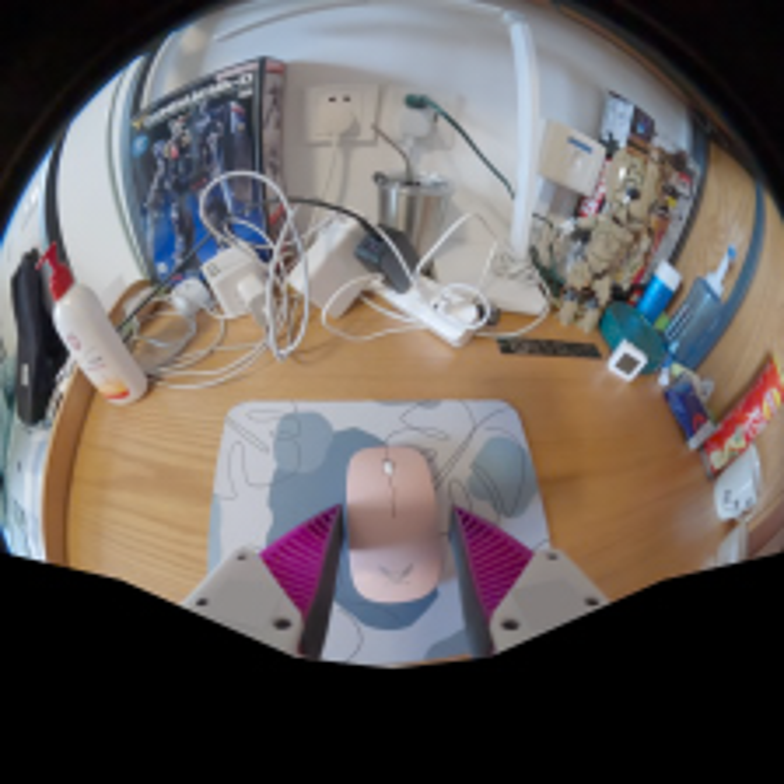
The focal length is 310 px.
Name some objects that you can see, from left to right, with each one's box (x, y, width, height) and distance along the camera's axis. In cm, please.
1. white power adapter: [203, 248, 63, 70], 27.3 cm
2. mouse pad: [206, 399, 344, 266], 22.4 cm
3. white power adapter: [287, 214, 81, 104], 26.3 cm
4. pink computer mouse: [346, 448, 95, 154], 17.3 cm
5. white power strip: [371, 276, 105, 70], 30.4 cm
6. metal cup: [374, 172, 81, 84], 27.9 cm
7. white charging cable: [416, 214, 134, 126], 35.7 cm
8. red snack package: [578, 158, 31, 59], 30.1 cm

